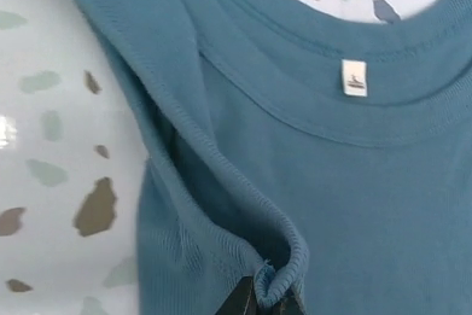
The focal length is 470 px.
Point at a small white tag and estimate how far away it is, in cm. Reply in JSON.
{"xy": [354, 70], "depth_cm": 21.7}
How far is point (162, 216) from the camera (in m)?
0.194
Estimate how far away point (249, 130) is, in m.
0.204
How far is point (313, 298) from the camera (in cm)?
22.8
